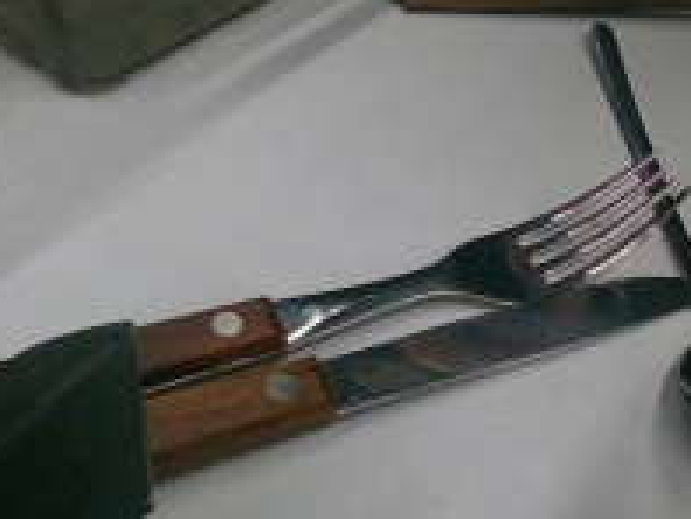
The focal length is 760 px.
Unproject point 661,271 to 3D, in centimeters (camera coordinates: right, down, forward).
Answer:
(8.2, 0.3, 18.9)

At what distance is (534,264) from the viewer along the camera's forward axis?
186mm

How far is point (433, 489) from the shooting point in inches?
5.77

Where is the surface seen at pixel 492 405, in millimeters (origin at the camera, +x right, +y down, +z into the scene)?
(32, 31, 160)

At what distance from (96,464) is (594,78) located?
21.8 centimetres

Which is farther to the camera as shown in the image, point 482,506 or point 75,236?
point 75,236

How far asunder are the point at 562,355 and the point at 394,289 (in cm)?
4.2

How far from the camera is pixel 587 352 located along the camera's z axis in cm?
17.1

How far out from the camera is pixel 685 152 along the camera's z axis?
0.737 ft

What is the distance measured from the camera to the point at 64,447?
0.233 ft

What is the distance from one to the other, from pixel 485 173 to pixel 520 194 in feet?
0.04

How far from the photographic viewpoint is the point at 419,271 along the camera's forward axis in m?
0.18

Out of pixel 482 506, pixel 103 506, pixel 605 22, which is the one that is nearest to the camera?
pixel 103 506

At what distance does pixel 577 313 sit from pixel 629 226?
41mm

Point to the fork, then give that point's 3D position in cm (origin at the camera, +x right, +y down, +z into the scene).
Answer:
(471, 268), at (3.1, 0.2, 18.2)

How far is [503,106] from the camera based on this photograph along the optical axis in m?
0.23

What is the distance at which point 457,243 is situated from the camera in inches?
7.58

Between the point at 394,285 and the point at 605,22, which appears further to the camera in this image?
the point at 605,22
